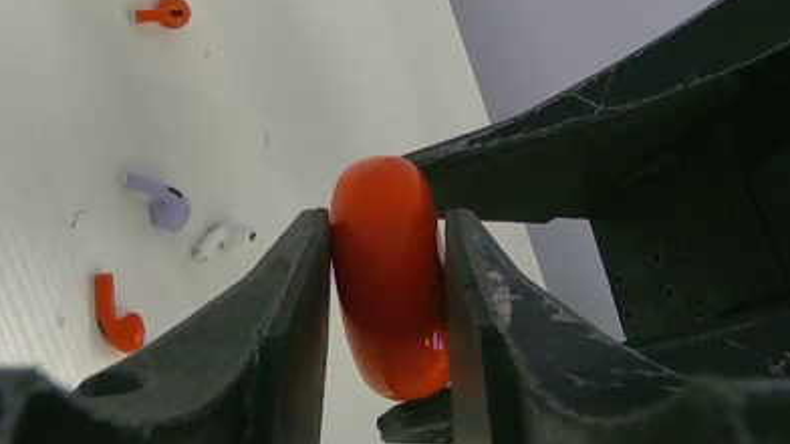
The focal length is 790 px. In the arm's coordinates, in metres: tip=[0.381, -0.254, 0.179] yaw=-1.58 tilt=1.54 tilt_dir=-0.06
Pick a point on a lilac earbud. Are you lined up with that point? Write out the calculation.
Lilac earbud: pixel (168, 204)
Going straight down, the gripper lands at: (385, 222)
Offset right in the image ~ 0.083 m (measured parallel to the ground, though from here the point appears left of the landing spot)
Offset up in the image ~ 0.096 m
Image right, in the arm's axes = (cos(yaw), sin(yaw)) = (cos(-1.58), sin(-1.58)) = (-0.009, -1.000)
Image up, in the arm's axes = (-sin(yaw), cos(yaw)) = (1.000, -0.009)
Move = offset right * image right + offset up * image up = 0.083 * (-0.009, -1.000) + 0.096 * (1.000, -0.009) = (0.095, -0.084) m
New position = tip + move = (0.381, -0.254) + (0.095, -0.084) = (0.476, -0.338) m
Length of the move = sqrt(0.095**2 + (-0.084)**2) = 0.127 m
Lined up (within 0.02 m)? 0.127 >= 0.02, so no
